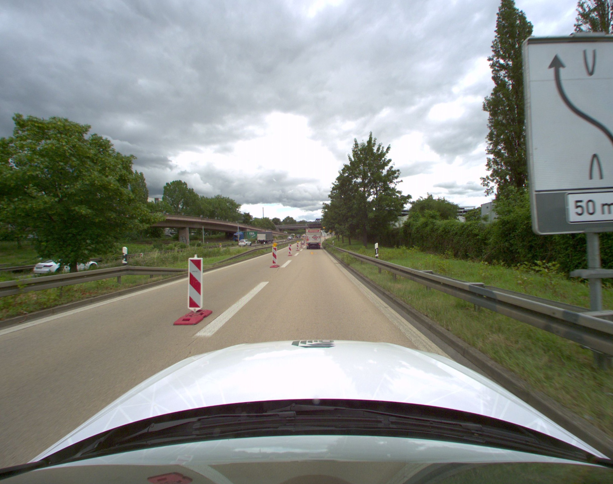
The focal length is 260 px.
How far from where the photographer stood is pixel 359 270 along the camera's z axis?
39.5 ft

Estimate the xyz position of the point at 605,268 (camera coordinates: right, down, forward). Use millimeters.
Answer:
(9008, 802, 7635)

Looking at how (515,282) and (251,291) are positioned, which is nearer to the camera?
(515,282)

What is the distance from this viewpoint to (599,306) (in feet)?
15.2

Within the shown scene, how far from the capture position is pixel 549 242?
961 cm

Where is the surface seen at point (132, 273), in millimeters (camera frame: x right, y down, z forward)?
(-6171, 1127, 9264)

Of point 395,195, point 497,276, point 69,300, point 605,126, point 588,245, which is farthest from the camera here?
point 395,195

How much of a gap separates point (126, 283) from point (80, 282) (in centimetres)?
186

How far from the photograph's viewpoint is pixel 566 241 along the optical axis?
28.3 feet

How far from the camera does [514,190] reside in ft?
99.2

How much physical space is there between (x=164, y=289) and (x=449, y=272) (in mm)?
9788

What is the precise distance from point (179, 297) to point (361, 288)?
5613 mm

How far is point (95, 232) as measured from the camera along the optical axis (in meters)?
12.5

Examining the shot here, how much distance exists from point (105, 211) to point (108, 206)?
66.3 inches

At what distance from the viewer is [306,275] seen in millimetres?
11989

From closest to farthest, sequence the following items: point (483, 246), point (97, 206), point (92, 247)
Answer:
point (92, 247)
point (483, 246)
point (97, 206)

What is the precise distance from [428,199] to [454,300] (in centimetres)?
3669

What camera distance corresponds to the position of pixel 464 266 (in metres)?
9.75

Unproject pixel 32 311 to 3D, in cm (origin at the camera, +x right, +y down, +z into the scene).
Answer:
(-592, 149, 565)

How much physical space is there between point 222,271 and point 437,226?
1540 centimetres

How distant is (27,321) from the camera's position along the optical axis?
5354 mm

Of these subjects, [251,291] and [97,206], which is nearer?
[251,291]

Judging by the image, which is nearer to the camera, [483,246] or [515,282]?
[515,282]
